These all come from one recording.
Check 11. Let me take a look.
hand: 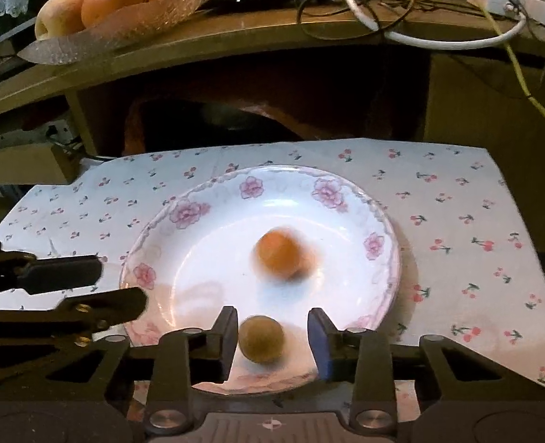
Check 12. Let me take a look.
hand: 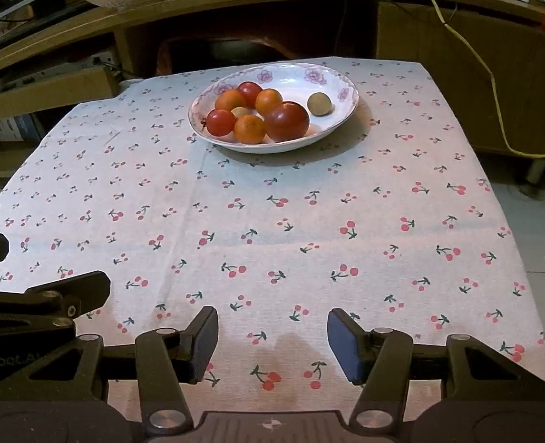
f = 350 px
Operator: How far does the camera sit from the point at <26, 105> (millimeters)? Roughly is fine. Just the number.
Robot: 551
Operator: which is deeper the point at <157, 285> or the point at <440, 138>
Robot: point at <440, 138>
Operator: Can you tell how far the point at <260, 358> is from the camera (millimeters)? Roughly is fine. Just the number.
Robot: 207
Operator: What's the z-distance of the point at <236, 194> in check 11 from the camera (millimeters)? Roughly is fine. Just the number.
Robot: 286
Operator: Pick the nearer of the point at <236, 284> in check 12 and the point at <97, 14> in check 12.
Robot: point at <236, 284> in check 12
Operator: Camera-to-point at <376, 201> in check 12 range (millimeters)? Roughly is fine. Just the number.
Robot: 284
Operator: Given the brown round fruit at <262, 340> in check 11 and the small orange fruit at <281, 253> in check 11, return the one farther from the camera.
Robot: small orange fruit
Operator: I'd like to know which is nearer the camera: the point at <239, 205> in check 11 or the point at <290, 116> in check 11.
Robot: point at <239, 205> in check 11
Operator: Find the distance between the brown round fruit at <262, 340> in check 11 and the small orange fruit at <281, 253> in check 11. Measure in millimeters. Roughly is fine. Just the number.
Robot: 62
